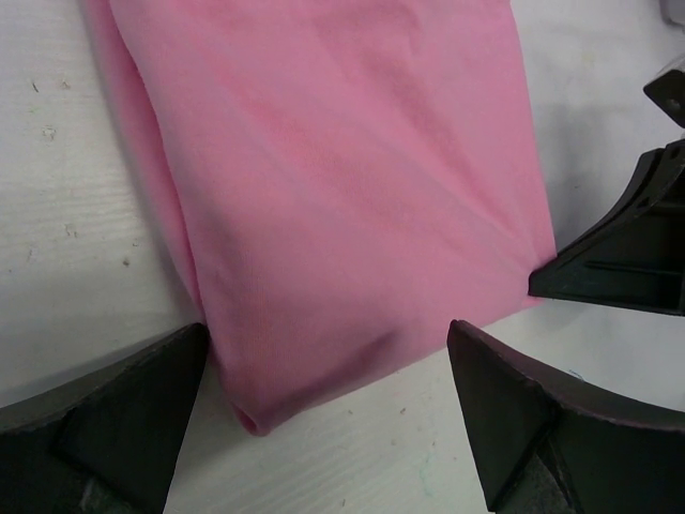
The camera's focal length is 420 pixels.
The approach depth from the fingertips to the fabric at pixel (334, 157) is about seven centimetres.
